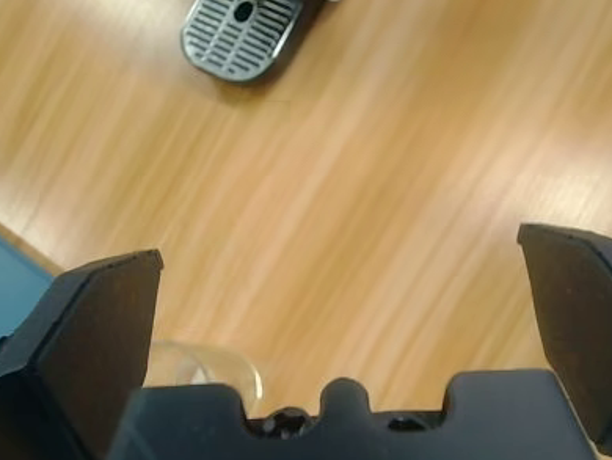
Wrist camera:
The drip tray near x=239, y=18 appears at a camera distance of 14.6 in.
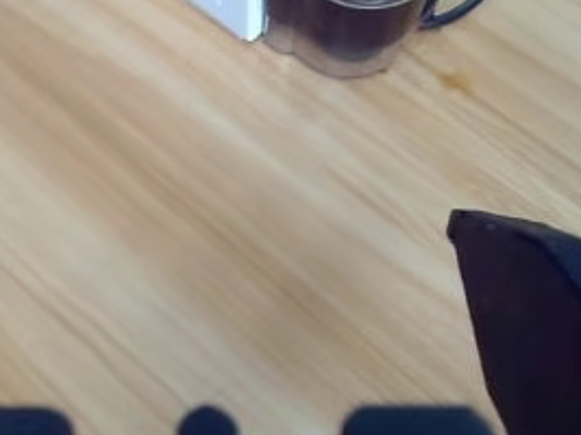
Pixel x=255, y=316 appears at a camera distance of 12.7 in.
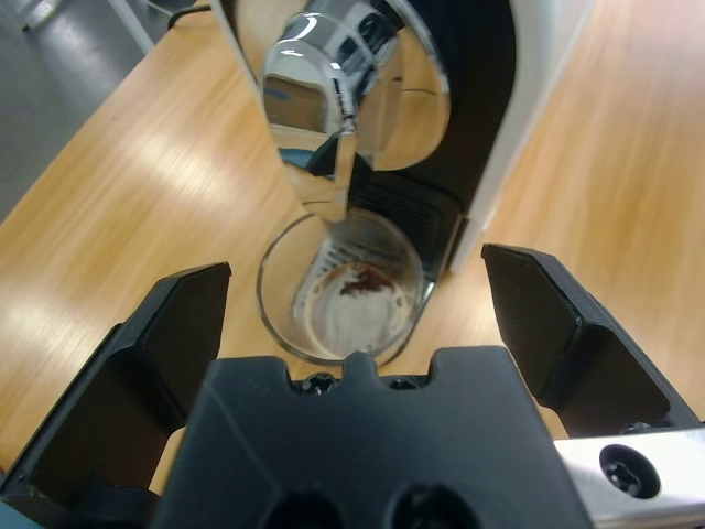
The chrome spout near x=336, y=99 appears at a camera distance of 3.0 in.
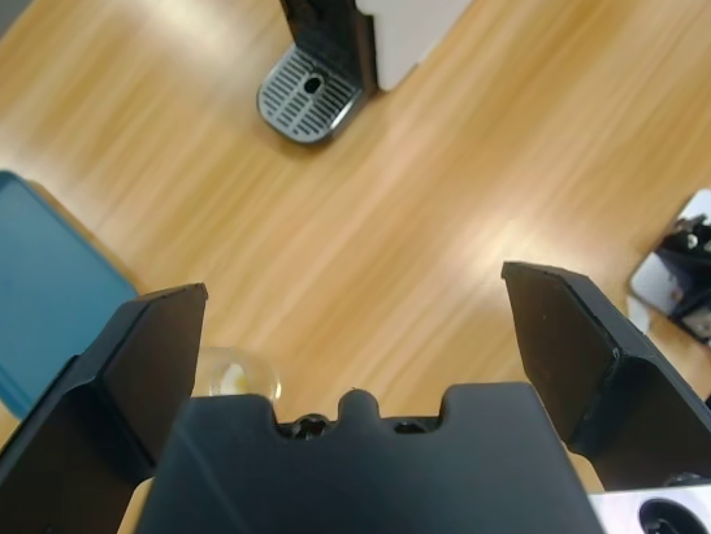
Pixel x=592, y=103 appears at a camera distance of 14.3 in.
